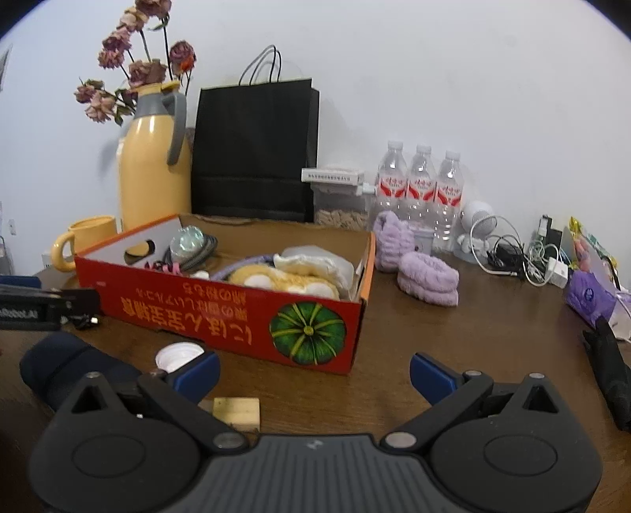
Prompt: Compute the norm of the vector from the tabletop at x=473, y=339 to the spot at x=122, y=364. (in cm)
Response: Somewhere around 34.6cm.

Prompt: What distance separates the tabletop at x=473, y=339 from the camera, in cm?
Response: 29.4cm, roughly.

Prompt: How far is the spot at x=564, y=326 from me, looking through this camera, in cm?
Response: 32.4cm.

